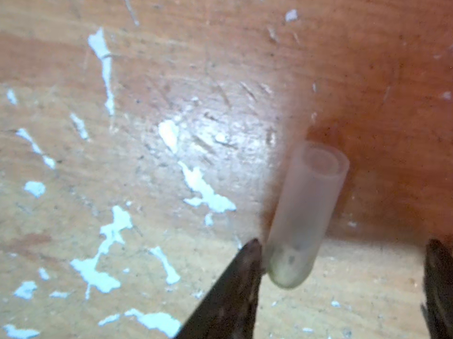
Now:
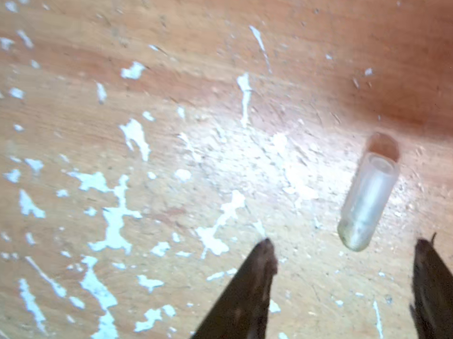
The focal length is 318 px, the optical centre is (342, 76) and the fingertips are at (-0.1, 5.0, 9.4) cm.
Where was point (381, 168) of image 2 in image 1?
[321, 166]
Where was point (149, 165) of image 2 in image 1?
out of view
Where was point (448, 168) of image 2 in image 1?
[421, 156]
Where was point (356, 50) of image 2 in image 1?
out of view
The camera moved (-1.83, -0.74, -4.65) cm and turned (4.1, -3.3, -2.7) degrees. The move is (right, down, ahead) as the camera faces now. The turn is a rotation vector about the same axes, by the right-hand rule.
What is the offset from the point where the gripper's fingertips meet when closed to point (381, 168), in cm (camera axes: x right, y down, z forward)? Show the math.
Same point in image 1: (321, 166)
Lens distortion: small
With the camera's turn undone = (321, 166) rotated by (-4.1, 3.3, 2.7) degrees = (334, 190)
Shift in x = 334 − 381 = -47 px
Pixels from centre = 334 − 342 = -8 px
Depth = (focal length × move right − pixels from centre × move ahead) / shift = (318 × (-1.83) − (-8) × (-4.65)) / (-47) = (-581.94 − 37.2) / (-47) = -619.14 / (-47) = 13.2 cm
Right of the camera ≈ 1.6 cm
Down from the camera ≈ 3.6 cm
From the fingertips = (right, down, depth) − fingertips = (1.6, 3.6, 13.2) − (-0.1, 5.0, 9.4) = (1.7, -1.4, 3.8) cm
Would the fingertips close on that exact spot? no
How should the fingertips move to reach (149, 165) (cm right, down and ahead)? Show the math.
Same point in image 1: out of view, so can't triangulate
Estimated depth ≈ 15.2 cm
Right of the camera ≈ -9.2 cm
Down from the camera ≈ 4.0 cm
From the fingertips = (right, down, depth) − fingertips = (-9.2, 4.0, 15.2) − (-0.1, 5.0, 9.4) = (-9.1, -1.0, 5.8) cm
Would the fingertips close on that exact spot? no
